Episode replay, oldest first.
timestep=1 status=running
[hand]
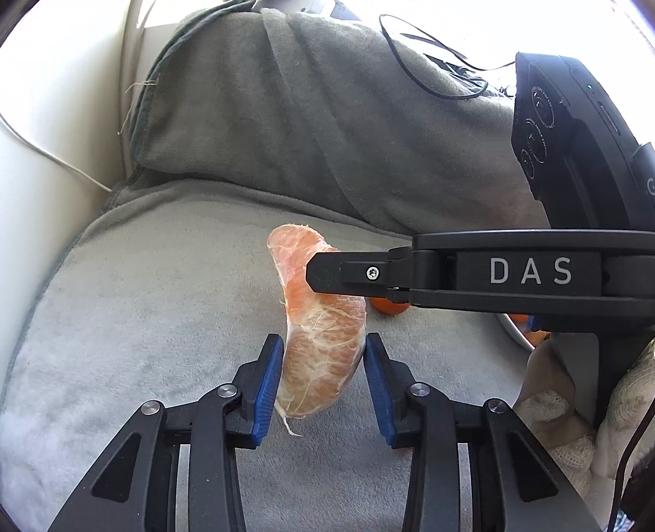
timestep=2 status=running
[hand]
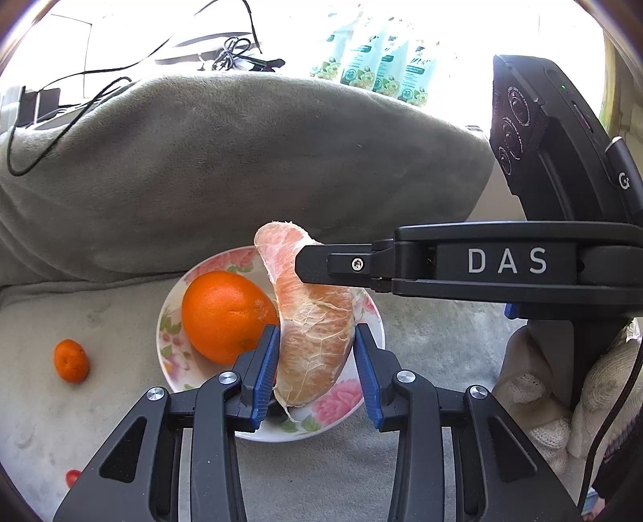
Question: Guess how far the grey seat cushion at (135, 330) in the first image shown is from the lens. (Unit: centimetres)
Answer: 13.1

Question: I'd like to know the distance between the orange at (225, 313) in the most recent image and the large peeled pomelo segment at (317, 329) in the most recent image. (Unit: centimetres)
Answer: 6.4

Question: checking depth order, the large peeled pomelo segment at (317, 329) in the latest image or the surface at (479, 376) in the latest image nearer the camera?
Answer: large peeled pomelo segment at (317, 329) in the latest image

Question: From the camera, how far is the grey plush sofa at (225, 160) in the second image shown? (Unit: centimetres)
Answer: 17.2

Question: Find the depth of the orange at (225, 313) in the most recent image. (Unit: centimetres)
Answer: 14.1

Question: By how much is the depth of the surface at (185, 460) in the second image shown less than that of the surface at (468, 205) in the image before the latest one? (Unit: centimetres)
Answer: 14.7

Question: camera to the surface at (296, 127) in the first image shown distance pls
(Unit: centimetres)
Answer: 20.9

